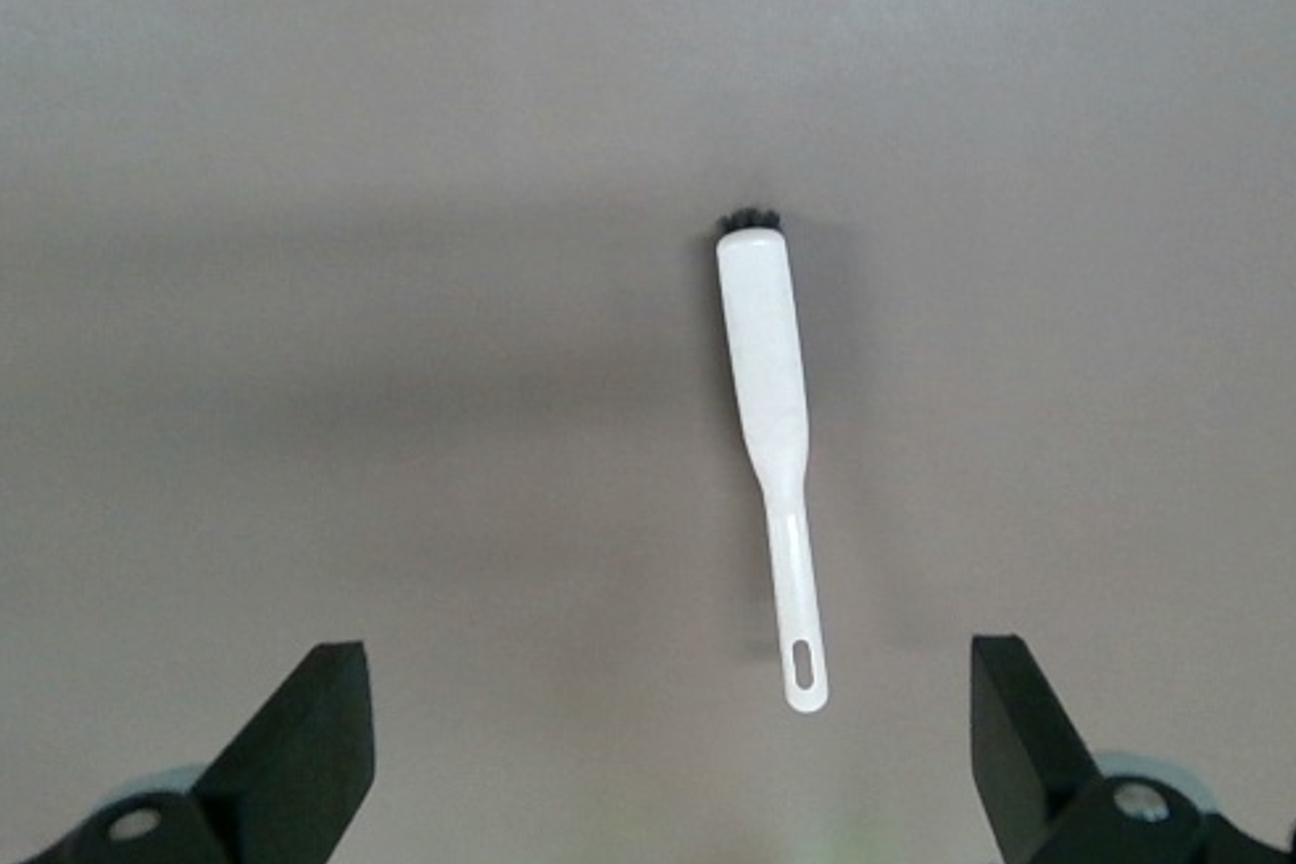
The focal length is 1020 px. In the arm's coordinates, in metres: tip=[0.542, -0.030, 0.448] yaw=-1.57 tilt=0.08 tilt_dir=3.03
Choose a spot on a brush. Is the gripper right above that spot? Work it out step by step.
Brush: pixel (752, 256)
Where the gripper would land: (719, 239)
Offset right in the picture ≈ 0.018 m
Offset up in the picture ≈ -0.004 m
Picture right, in the arm's axes = (cos(yaw), sin(yaw)) = (cos(-1.57), sin(-1.57)) = (0.001, -1.000)
Picture up, in the arm's axes = (-sin(yaw), cos(yaw)) = (1.000, 0.001)
Move = offset right × picture right + offset up × picture up = 0.018 × (0.001, -1.000) + (-0.004) × (1.000, 0.001) = (-0.004, -0.018) m
Goal = tip + move = (0.542, -0.030) + (-0.004, -0.018) = (0.538, -0.048) m
Length of the move = √((-0.004)² + (-0.018)²) = 0.018 m
Lined up (within 0.02 m)? 0.018 < 0.02, so yes
